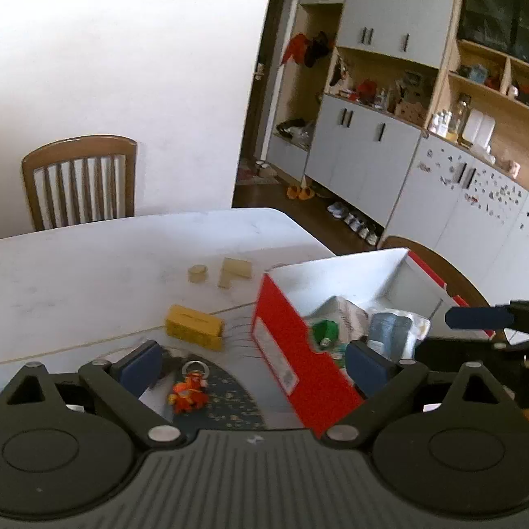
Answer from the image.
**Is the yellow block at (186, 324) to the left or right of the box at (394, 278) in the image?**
left

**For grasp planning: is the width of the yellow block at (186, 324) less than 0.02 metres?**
nope

